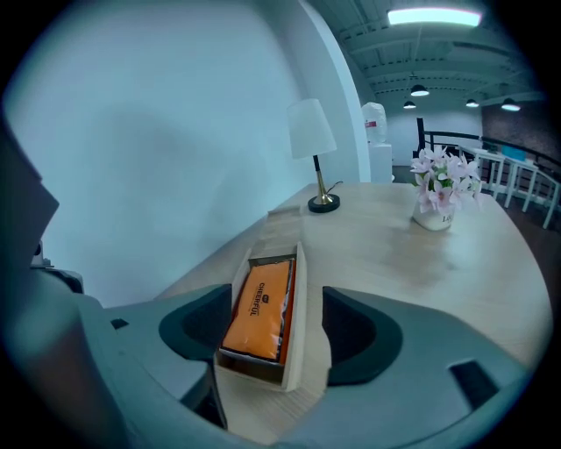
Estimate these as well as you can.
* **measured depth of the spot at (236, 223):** 52.9 centimeters
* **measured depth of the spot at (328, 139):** 35.4 centimeters
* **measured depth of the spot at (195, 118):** 34.5 centimeters
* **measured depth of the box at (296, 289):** 16.9 centimeters
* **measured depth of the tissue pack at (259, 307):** 16.0 centimeters
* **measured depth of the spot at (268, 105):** 53.5 centimeters
